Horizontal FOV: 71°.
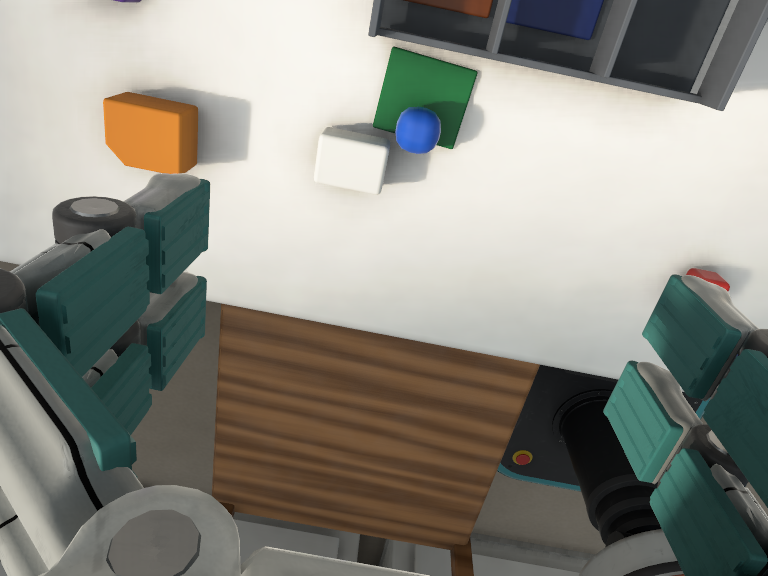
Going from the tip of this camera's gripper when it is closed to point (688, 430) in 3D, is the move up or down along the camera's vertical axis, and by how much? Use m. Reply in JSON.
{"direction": "down", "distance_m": 0.030}

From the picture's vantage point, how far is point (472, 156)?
440mm

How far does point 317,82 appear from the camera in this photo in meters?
0.419

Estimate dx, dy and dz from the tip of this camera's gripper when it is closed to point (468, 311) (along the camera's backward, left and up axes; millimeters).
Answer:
(-360, -69, -18)

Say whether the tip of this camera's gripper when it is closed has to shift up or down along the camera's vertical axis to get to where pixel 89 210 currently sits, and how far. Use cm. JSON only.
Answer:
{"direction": "up", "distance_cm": 2.0}

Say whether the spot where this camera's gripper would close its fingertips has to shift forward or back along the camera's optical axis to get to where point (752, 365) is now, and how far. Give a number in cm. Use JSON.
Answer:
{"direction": "back", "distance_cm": 4.2}

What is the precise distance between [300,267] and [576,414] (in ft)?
3.011

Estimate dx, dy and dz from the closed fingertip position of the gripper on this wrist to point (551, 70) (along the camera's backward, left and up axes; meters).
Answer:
(-0.223, -0.105, 0.156)

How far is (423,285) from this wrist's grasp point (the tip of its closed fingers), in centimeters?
35.1

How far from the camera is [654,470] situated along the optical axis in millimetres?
135

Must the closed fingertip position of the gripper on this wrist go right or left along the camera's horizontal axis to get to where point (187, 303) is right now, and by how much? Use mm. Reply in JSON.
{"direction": "left", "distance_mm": 62}

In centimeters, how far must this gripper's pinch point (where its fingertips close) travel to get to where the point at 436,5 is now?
30.8

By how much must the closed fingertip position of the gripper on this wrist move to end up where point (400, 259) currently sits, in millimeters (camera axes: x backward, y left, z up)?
(-339, -4, 31)

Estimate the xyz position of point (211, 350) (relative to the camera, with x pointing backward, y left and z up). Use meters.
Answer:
(-1.464, 0.472, -0.171)

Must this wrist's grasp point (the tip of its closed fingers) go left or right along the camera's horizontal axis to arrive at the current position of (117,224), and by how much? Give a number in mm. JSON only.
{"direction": "left", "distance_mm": 63}

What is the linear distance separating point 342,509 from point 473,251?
2.310 ft

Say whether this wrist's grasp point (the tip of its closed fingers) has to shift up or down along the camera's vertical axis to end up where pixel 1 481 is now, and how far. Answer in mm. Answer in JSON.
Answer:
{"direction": "down", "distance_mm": 19}

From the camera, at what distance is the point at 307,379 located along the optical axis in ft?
2.825

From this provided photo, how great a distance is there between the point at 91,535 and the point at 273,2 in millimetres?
421

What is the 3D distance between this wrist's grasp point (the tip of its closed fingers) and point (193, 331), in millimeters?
64
